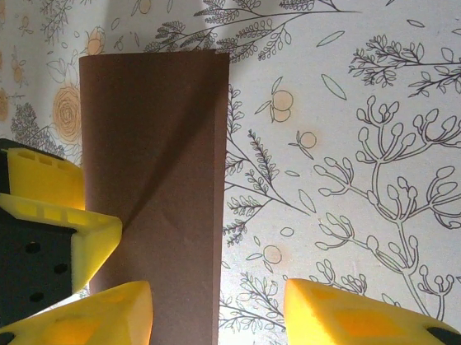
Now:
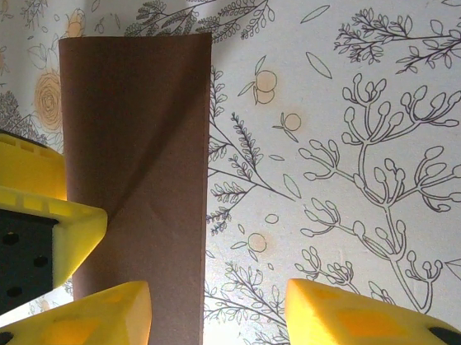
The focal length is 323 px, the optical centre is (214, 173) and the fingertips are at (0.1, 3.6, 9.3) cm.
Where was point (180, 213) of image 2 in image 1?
[192, 221]
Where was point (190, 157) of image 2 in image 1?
[203, 168]
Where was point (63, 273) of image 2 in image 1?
[81, 279]
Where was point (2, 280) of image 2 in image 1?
[25, 286]
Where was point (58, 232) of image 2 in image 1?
[76, 241]
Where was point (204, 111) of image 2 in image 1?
[220, 126]
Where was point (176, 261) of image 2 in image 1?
[189, 266]
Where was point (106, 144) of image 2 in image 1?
[124, 157]
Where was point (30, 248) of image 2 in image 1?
[51, 256]
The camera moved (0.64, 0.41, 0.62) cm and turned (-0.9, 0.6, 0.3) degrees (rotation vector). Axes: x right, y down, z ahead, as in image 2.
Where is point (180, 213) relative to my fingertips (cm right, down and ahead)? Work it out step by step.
In image 1: (192, 221)
Lens distortion: small
Corrected for the turn = (192, 221) rotated by (0.9, -0.6, -0.3) degrees = (189, 216)
Shift in x = 189 - 180 = 9 px, too small to triangulate
Depth ≈ 16.5 cm
Right of the camera = (x - centre x) × depth / focal length = (180 - 214) × 16.5 / 323 = -1.7 cm
Down from the camera = (y - centre y) × depth / focal length = (213 - 173) × 16.5 / 323 = 2.0 cm
From the fingertips = (right, down, depth) - fingertips = (-1.7, 2.0, 16.5) - (0.1, 3.6, 9.3) = (-1.8, -1.6, 7.2) cm
If I closed now, would that point be between the fingertips? no
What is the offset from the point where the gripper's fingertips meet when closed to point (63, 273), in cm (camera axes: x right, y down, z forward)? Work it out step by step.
In image 1: (81, 279)
Lens distortion: too large to triangulate
Depth ≈ 14.8 cm
Right of the camera = (x - centre x) × depth / focal length = (63 - 214) × 14.8 / 323 = -6.9 cm
Down from the camera = (y - centre y) × depth / focal length = (273 - 173) × 14.8 / 323 = 4.6 cm
From the fingertips = (right, down, depth) - fingertips = (-6.9, 4.6, 14.8) - (0.1, 3.6, 9.3) = (-7.0, 1.0, 5.5) cm
If I closed now, would that point be between the fingertips? no
